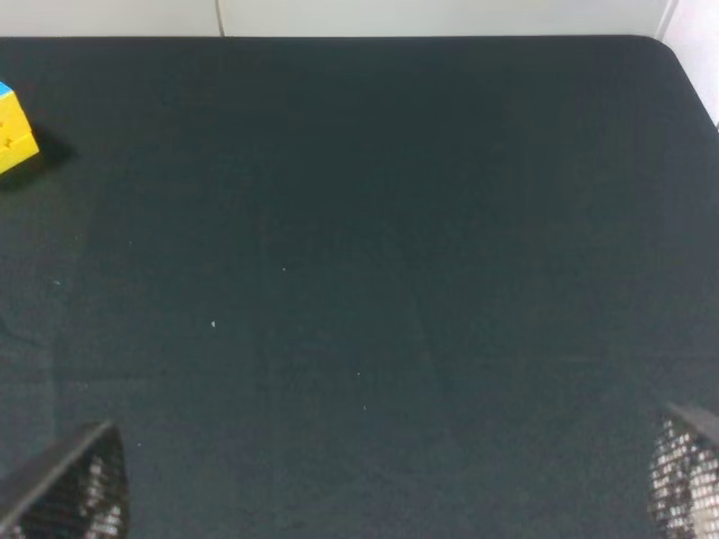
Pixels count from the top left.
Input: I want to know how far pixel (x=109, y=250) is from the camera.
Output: Somewhere near 0.462m.
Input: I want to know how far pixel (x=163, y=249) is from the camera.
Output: Somewhere near 0.464m.
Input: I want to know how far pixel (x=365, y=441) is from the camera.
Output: Somewhere near 0.382m.
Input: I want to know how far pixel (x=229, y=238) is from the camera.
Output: Somewhere near 0.473m.
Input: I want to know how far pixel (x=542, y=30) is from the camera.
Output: Somewhere near 0.647m.
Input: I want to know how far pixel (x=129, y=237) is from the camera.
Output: Somewhere near 0.470m.
